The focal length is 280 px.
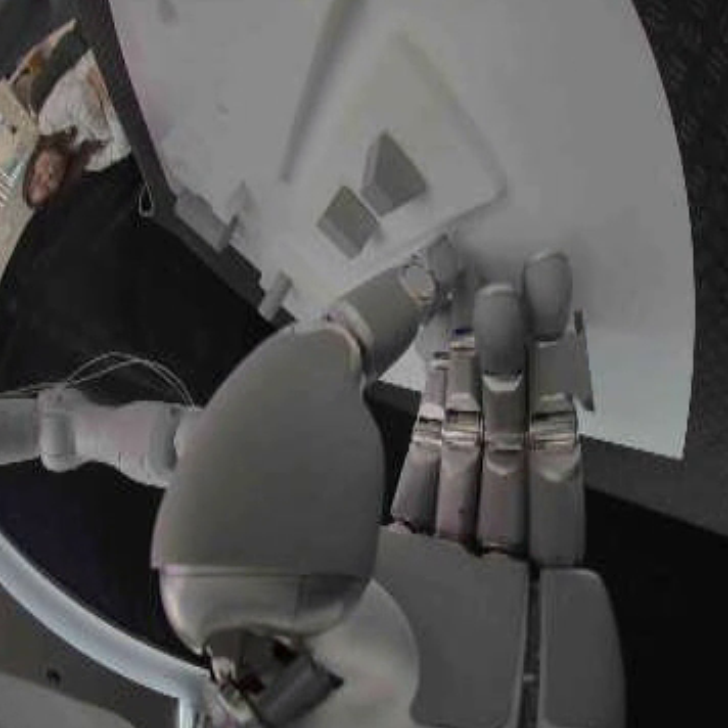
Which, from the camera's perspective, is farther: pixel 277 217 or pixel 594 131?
pixel 277 217

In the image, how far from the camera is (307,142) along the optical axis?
0.380 feet

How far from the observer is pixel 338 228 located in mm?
113

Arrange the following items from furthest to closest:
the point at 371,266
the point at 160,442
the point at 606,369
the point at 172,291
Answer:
the point at 172,291 > the point at 160,442 > the point at 371,266 > the point at 606,369

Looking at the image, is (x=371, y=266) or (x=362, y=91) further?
(x=371, y=266)

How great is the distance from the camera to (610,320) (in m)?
0.085

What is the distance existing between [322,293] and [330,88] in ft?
0.531

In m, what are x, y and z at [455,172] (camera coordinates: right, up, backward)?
(0.029, 0.050, -0.079)

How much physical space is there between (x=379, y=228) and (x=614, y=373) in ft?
0.430

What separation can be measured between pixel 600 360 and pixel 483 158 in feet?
0.323

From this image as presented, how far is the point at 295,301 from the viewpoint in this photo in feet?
0.972

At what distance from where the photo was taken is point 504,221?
3.55 inches

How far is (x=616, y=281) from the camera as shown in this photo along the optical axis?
7.2 cm

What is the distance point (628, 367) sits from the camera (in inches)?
3.66

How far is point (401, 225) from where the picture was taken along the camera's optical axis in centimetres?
11.5

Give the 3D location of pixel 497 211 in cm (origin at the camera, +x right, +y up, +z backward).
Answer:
(4.9, 4.5, -8.9)

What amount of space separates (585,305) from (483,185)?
6.2cm

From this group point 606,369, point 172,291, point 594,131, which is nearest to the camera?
point 594,131

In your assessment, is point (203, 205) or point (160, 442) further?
point (160, 442)

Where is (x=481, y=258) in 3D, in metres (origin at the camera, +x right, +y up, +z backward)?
(0.052, 0.038, -0.112)

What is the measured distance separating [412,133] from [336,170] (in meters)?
0.046

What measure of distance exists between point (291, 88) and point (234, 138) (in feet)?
0.228

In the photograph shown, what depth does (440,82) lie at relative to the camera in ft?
0.207
